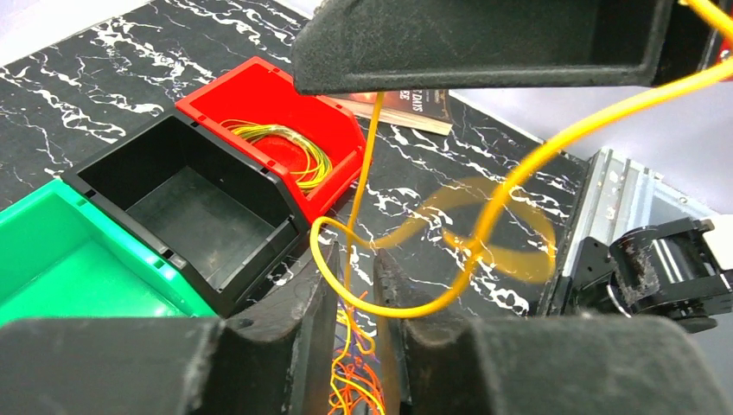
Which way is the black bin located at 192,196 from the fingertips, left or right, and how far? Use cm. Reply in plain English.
18.1 cm to the left, roughly.

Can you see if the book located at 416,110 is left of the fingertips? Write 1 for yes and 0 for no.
0

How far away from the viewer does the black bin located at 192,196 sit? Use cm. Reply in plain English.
The black bin located at 192,196 sits about 40.8 cm away.

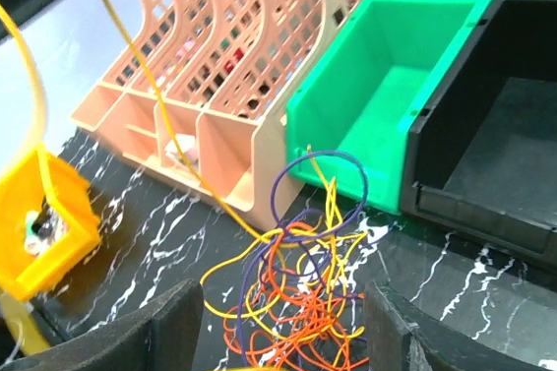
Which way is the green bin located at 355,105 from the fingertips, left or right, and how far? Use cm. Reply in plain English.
6.4 cm to the right, roughly.

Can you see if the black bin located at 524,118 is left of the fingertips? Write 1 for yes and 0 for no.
0

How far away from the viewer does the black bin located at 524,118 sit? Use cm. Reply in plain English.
The black bin located at 524,118 sits about 35.0 cm away.

